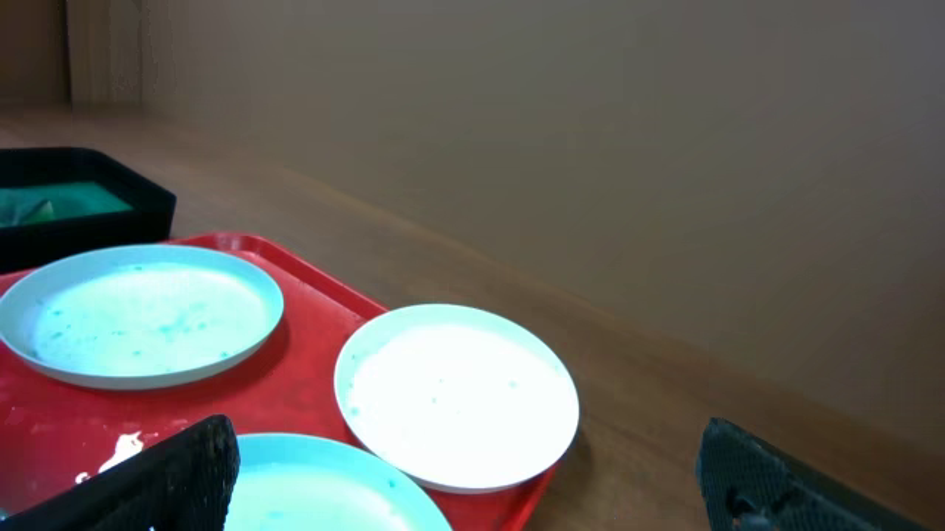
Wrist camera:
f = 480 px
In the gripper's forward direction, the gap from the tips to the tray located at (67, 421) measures 0.143 metres.
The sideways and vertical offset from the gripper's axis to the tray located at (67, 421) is 0.239 metres left and 0.131 metres down.
